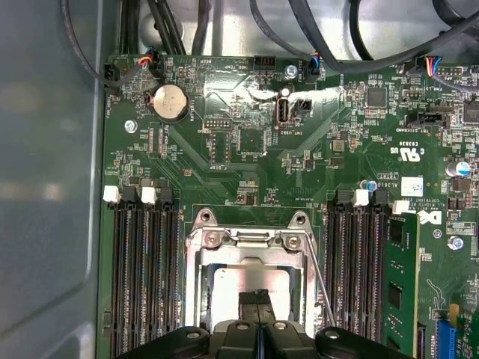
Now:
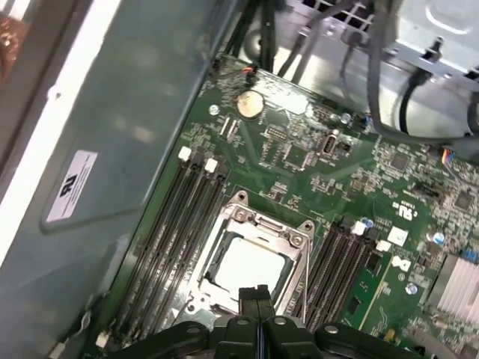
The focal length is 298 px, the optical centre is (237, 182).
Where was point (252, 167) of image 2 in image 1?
[204, 176]
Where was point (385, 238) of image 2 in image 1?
[399, 196]
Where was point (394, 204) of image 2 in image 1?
[392, 150]
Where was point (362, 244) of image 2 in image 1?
[374, 215]
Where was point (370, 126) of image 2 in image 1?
[325, 68]
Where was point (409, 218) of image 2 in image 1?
[417, 158]
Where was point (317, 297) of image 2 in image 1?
[347, 299]
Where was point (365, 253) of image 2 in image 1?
[382, 223]
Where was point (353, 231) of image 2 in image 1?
[356, 203]
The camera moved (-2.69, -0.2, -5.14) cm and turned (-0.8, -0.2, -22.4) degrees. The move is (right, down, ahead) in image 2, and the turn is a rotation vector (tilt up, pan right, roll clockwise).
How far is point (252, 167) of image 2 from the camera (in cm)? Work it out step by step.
Same point in image 1: (204, 176)
Lens distortion: small
Corrected for the turn = (204, 176) rotated by (0.8, 0.2, 22.4) degrees = (211, 160)
Parallax in x = 211 - 252 = -41 px
Pixels from centre = 211 - 237 = -26 px
Depth = (focal length * move right - pixels from centre * move ahead) / parallax = (298 * (-2.69) - (-26) * (-5.14)) / (-41) = (-801.62 - 133.64) / (-41) = -935.26 / (-41) = 22.8 cm
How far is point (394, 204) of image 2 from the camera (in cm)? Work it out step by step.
Same point in image 1: (392, 150)
Lens distortion: small
Corrected for the turn = (392, 150) rotated by (0.8, 0.2, 22.4) degrees = (395, 208)
Parallax in y = 208 - 204 = 4 px, too small to triangulate
Depth ~ 22.7 cm
